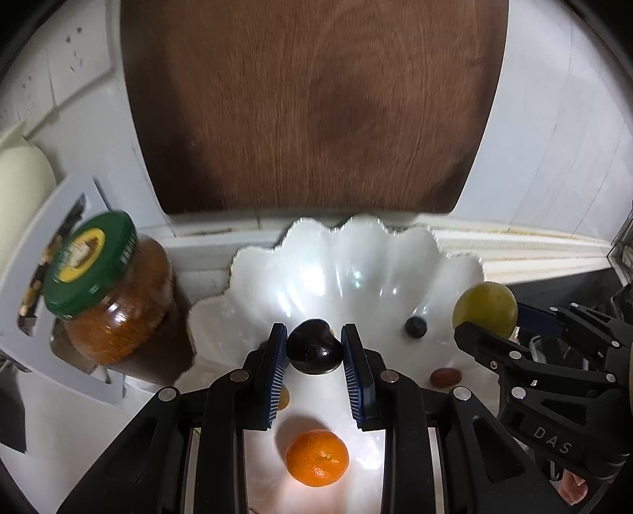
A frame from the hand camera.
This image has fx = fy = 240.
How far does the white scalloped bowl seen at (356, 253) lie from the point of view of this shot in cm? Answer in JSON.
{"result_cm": 23.7}

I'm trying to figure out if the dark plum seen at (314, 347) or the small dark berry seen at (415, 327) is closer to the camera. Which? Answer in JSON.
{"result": "dark plum"}

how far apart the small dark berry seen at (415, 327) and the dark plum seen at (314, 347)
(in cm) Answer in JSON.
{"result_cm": 13.9}

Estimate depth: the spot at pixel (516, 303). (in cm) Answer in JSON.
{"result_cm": 12.0}

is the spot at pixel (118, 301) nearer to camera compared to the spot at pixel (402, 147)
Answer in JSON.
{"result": true}

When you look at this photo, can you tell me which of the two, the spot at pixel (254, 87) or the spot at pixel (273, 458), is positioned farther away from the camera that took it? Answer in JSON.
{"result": "spot at pixel (273, 458)"}

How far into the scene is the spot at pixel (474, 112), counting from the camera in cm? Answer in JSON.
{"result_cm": 12.1}

